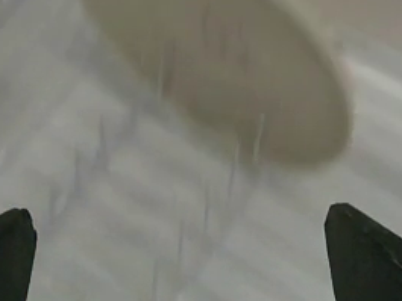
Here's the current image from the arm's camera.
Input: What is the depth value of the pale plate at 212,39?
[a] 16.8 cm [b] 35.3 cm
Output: b
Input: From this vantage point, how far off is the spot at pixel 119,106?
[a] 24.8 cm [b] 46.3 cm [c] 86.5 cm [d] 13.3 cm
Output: b
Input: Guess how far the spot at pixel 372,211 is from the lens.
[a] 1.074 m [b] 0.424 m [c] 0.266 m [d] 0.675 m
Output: b
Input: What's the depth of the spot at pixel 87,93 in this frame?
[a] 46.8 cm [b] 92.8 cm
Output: a
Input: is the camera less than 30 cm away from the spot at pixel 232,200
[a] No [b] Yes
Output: a
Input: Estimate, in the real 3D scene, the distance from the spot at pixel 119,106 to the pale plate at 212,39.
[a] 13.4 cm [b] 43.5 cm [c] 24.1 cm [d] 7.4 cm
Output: a
